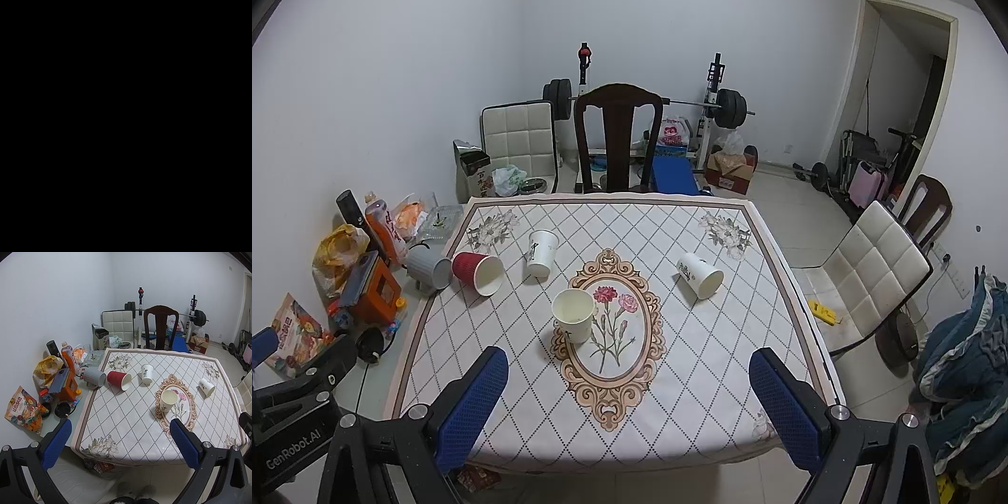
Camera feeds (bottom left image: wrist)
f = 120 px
Prompt: Which is nearer to the camera, would you say: the grey ribbed mug located at (93, 377) or the snack bag located at (23, 409)?
Response: snack bag

Prompt: I need the width of the red cup located at (119, 379). (in metres)
Response: 0.075

